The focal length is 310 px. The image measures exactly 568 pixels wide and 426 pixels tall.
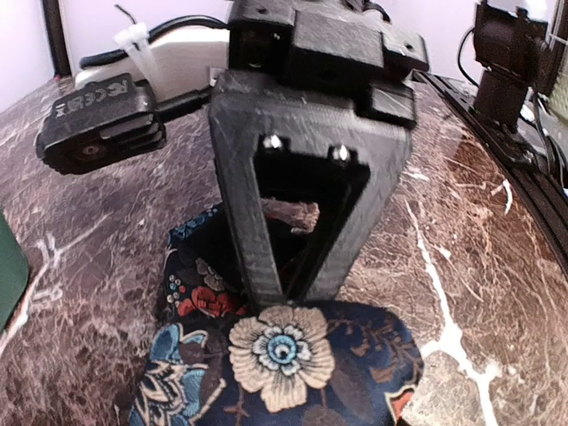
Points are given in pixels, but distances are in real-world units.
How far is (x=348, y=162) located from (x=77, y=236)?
164 mm

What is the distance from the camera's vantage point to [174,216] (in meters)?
0.176

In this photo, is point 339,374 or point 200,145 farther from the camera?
point 200,145

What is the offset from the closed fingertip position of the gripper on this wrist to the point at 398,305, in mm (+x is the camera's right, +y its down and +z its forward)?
(56, -10, 42)

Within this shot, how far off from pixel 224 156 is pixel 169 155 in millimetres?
163

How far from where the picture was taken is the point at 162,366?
0.069m

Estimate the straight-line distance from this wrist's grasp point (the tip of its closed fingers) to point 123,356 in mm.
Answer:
71

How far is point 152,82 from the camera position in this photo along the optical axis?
10.6 cm

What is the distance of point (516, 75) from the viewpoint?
0.229 meters

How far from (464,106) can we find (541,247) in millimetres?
239

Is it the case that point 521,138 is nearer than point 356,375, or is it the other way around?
point 356,375

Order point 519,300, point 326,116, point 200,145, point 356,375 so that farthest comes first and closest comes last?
point 200,145
point 519,300
point 326,116
point 356,375

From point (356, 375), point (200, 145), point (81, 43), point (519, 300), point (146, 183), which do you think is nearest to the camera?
point (356, 375)

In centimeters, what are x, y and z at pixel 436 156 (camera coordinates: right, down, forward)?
(14.1, -5.1, 24.0)

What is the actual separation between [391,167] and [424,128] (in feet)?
0.789

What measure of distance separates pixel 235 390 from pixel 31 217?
7.98 inches

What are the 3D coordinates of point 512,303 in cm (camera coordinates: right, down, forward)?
(13.3, 5.0, 13.1)

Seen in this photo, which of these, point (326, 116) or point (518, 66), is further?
point (518, 66)

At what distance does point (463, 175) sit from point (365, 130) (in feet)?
0.612

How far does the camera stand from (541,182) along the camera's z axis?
0.219m

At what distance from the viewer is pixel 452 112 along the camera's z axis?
0.330m

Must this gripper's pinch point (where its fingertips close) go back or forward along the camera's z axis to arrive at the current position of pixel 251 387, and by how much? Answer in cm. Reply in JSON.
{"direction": "back", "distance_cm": 2.9}

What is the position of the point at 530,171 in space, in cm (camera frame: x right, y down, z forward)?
(25.9, -4.3, 23.4)

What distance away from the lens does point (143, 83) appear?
0.100 meters

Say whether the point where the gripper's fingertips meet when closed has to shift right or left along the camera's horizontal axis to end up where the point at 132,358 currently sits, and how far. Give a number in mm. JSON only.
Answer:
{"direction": "left", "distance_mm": 64}

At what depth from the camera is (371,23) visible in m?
0.077

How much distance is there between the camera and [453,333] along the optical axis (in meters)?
0.121
